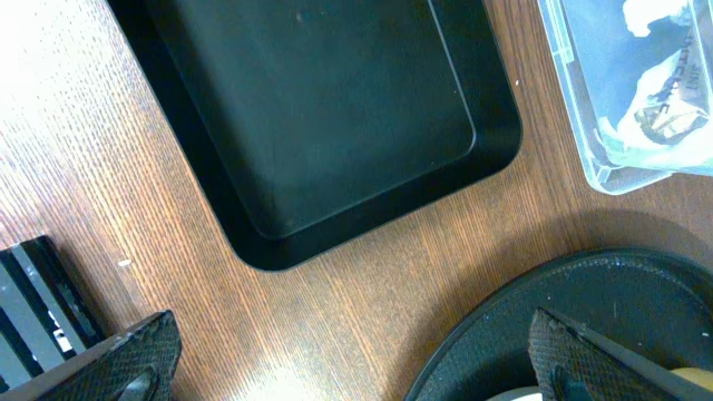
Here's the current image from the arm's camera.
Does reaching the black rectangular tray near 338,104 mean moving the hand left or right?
Left.
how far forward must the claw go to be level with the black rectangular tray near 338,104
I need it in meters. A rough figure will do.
0.17 meters.
